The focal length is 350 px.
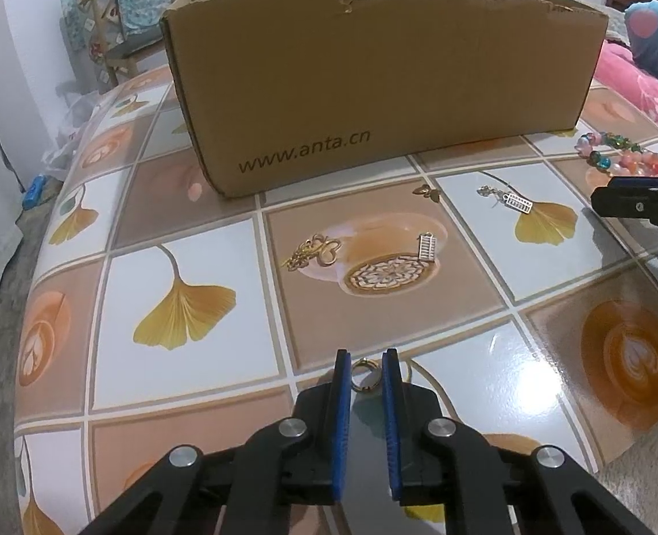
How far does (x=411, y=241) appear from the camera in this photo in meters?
0.171

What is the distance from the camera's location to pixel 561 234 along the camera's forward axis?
0.543ft

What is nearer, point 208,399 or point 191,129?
point 208,399

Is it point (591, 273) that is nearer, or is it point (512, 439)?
point (512, 439)

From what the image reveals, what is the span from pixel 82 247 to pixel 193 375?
0.133 metres

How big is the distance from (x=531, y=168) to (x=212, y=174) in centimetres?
20.2

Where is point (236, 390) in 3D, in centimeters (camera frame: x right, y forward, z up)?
(-3.7, 13.0, -4.8)

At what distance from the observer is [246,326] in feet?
0.487

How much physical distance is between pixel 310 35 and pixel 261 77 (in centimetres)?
3.1

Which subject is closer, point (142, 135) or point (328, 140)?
point (328, 140)

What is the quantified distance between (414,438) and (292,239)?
0.123 meters

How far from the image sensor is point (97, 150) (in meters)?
0.278

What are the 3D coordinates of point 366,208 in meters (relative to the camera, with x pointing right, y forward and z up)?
(0.020, 0.188, 0.032)

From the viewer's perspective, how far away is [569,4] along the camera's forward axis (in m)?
0.147

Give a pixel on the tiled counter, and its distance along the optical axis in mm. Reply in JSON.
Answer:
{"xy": [78, 277], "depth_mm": 176}

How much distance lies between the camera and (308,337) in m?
0.143

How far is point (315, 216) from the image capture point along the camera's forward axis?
187 millimetres

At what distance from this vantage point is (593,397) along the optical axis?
108 mm
